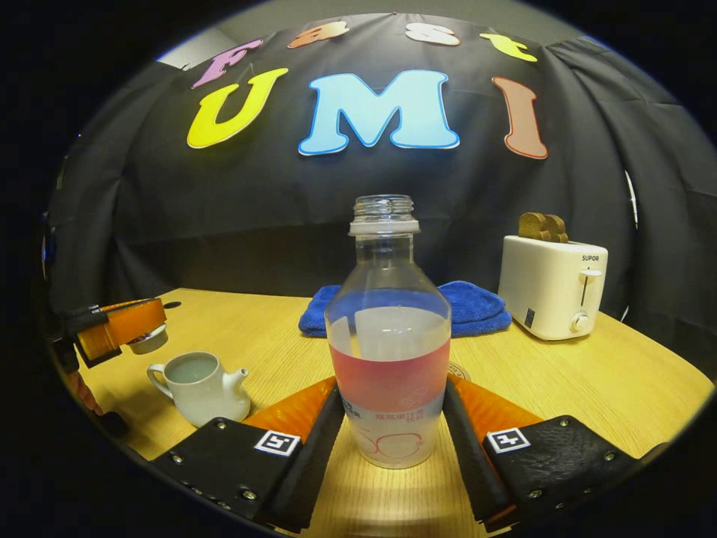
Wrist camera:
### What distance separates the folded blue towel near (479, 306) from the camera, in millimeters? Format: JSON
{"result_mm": 336}

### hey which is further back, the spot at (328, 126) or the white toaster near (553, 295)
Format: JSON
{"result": "spot at (328, 126)"}

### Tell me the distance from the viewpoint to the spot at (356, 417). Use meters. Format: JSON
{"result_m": 0.095}

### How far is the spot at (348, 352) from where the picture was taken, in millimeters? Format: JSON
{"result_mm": 85}

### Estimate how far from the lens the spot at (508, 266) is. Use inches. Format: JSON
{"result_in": 14.7}

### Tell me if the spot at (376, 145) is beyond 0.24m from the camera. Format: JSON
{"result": true}

